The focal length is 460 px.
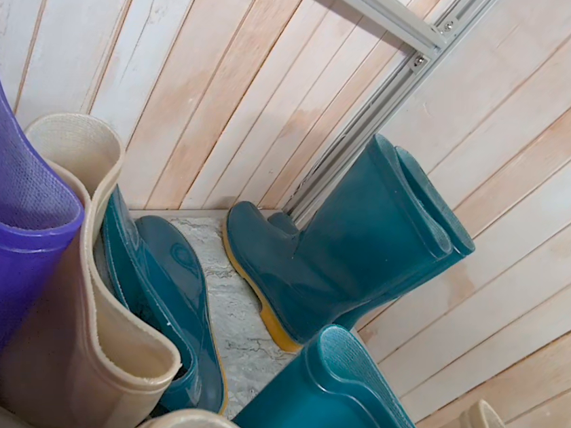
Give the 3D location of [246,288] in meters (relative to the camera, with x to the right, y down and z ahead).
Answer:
(-0.059, 0.106, 0.664)

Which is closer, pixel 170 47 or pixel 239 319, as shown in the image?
pixel 170 47

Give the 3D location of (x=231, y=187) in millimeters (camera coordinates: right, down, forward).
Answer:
(-90, -36, 759)

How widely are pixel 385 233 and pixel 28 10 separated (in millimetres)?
408

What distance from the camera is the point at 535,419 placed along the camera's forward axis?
69.6cm

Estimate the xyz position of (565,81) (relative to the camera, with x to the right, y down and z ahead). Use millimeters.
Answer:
(387, -167, 669)

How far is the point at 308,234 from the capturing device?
0.626 meters

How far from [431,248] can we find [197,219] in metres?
0.355

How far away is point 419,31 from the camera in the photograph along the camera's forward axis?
0.674 meters

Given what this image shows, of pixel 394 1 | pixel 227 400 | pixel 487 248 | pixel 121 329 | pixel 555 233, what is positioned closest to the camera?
pixel 121 329

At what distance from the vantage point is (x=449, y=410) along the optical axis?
2.533 feet

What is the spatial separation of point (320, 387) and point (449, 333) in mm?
576

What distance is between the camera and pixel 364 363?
0.278 m

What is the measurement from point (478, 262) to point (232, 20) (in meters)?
0.507

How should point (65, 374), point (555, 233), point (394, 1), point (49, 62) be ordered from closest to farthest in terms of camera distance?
point (65, 374) → point (49, 62) → point (394, 1) → point (555, 233)

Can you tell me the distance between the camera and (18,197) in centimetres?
19.9

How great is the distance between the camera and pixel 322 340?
266 mm

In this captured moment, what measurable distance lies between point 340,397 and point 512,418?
23.35 inches

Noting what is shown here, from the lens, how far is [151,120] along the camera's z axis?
56.4 cm

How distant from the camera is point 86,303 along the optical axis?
0.197 meters

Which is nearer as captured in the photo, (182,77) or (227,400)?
(227,400)

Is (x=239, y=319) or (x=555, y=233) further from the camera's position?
(x=555, y=233)

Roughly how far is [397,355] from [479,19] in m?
0.531
